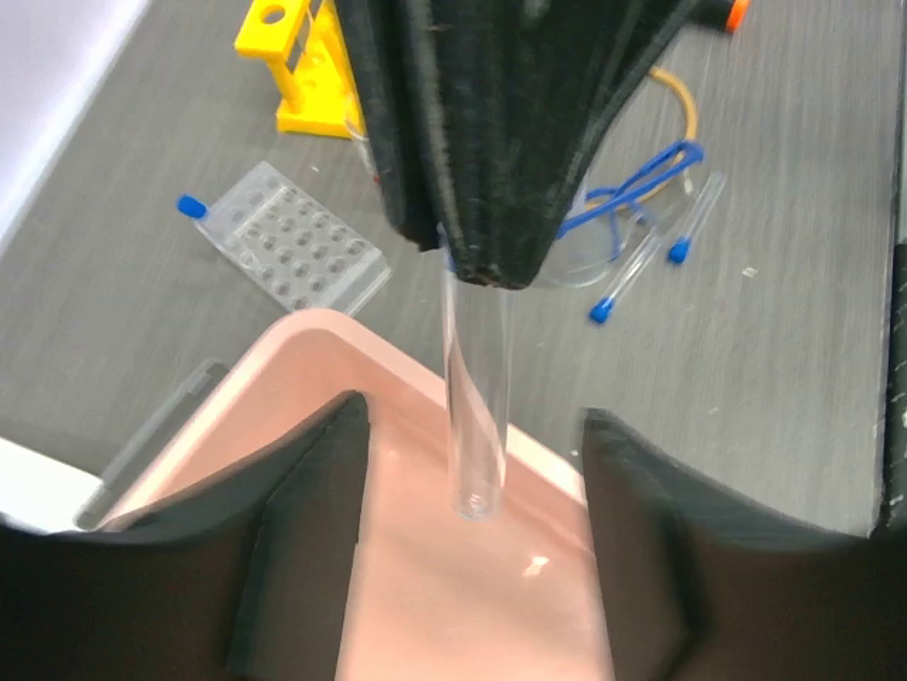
To be in line with the blue cap at x=676, y=254, the fingertips should slide 0.144 m right.
